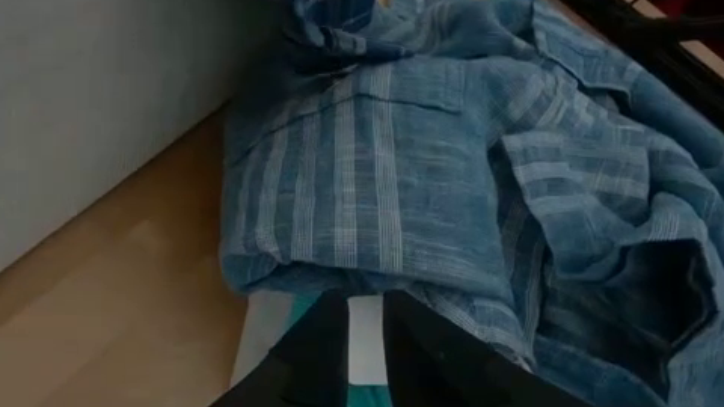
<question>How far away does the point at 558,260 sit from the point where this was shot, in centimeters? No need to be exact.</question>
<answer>Close to 21 cm.</answer>
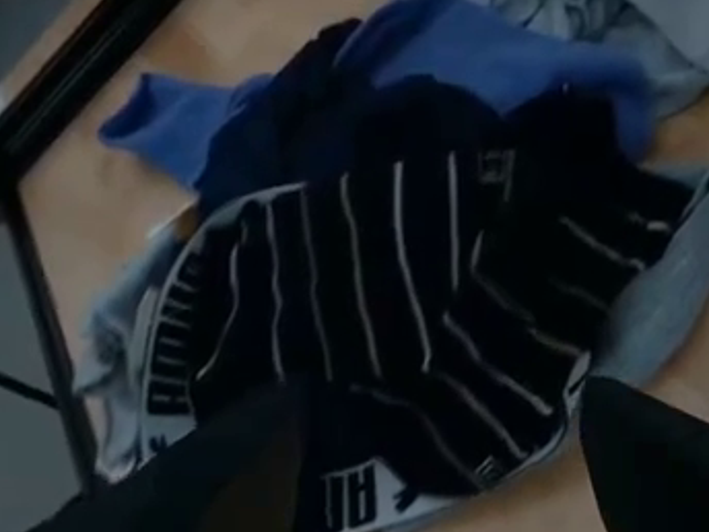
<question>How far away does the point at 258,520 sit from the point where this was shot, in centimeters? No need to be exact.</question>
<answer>Close to 8 cm.</answer>
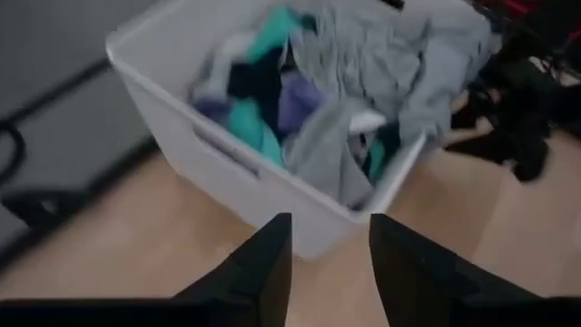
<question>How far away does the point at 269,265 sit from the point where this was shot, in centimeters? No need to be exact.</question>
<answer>Close to 7 cm.</answer>
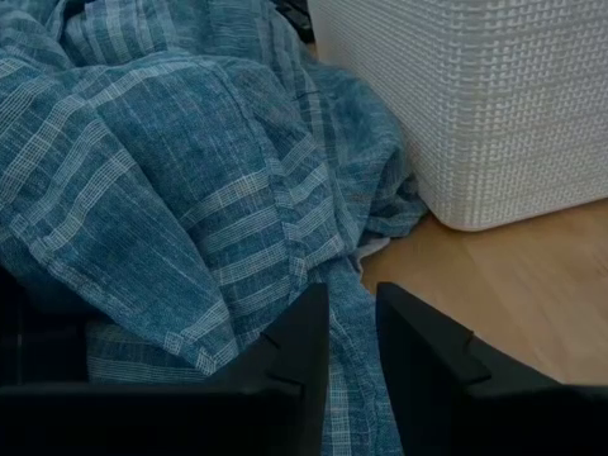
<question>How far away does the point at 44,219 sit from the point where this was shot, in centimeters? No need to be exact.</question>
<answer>Close to 14 cm.</answer>
